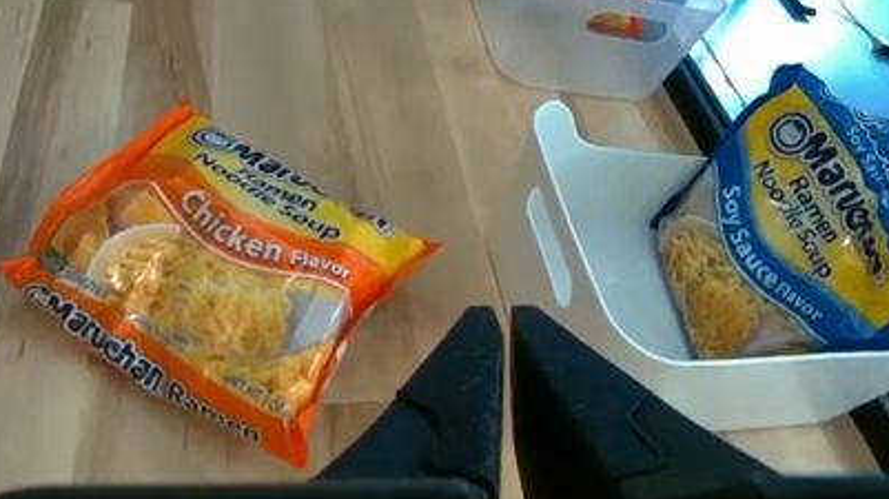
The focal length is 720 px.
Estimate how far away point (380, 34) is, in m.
0.47
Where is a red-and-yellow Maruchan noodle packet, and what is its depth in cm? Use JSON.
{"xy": [211, 273], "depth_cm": 27.0}
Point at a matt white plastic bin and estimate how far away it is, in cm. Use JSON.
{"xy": [535, 9], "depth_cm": 44.3}
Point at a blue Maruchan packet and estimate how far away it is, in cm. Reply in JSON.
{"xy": [821, 262], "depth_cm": 31.2}
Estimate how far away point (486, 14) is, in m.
0.49
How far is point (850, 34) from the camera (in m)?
2.91
